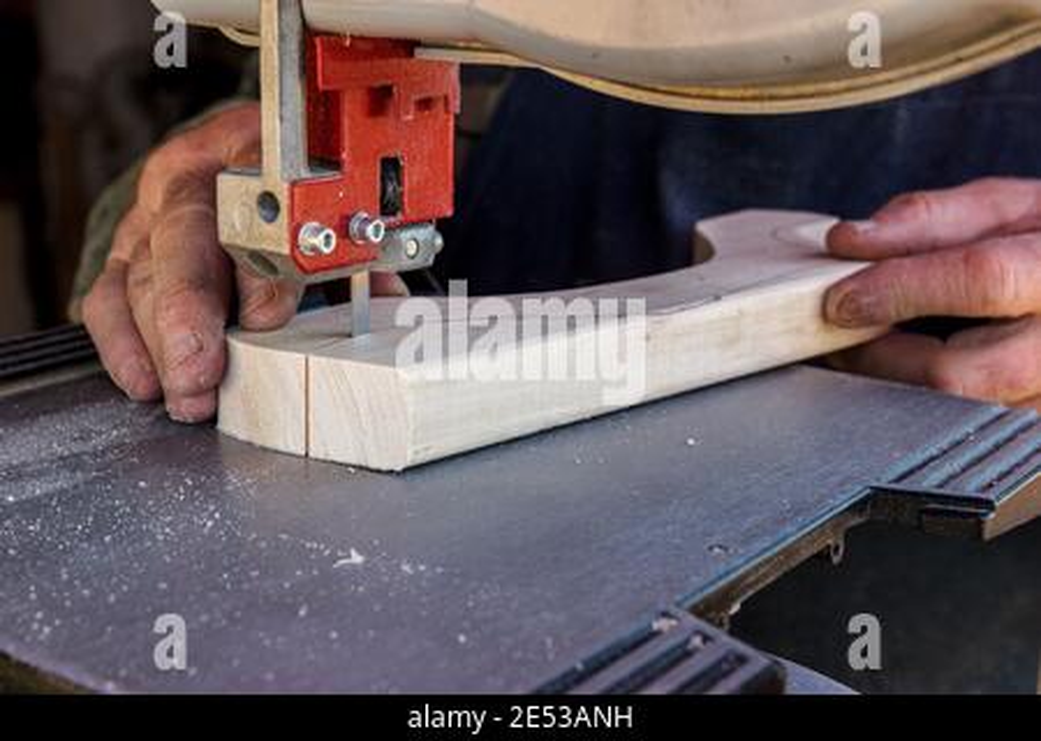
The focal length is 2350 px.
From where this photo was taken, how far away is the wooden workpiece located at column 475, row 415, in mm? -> 826 mm
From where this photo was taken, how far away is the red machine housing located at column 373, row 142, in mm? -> 800 mm
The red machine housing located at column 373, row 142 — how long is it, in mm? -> 78 mm
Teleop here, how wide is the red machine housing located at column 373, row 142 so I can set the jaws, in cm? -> 5.1 cm
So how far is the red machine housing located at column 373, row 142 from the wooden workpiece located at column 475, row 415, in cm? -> 10.3 cm
